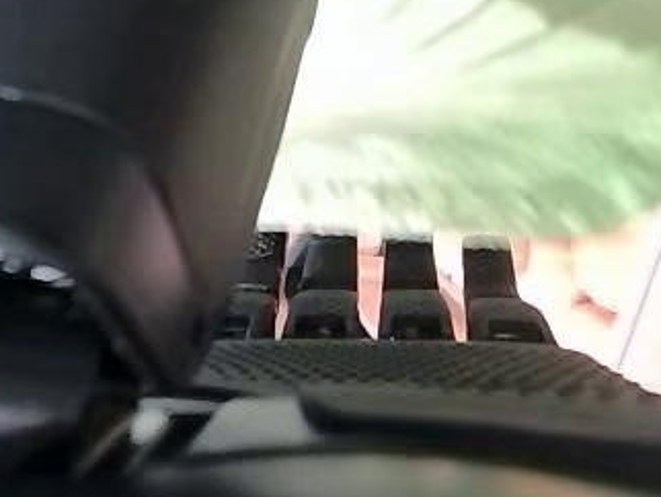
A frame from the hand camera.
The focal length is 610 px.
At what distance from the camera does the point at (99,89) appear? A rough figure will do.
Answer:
roughly 5 cm
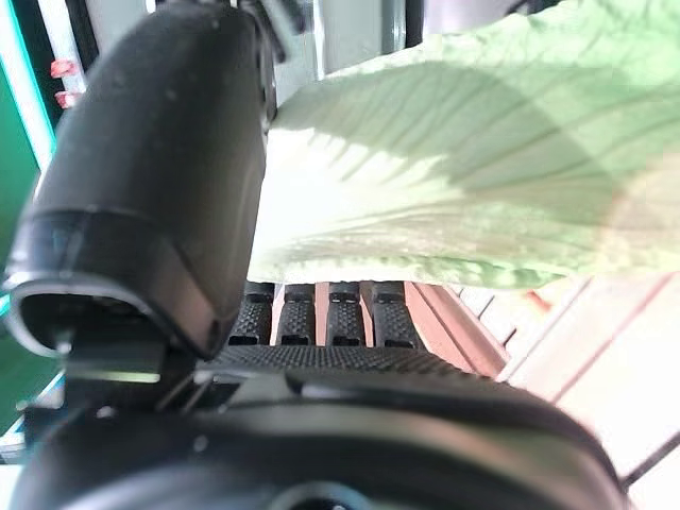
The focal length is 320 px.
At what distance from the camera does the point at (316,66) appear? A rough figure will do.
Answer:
roughly 178 cm
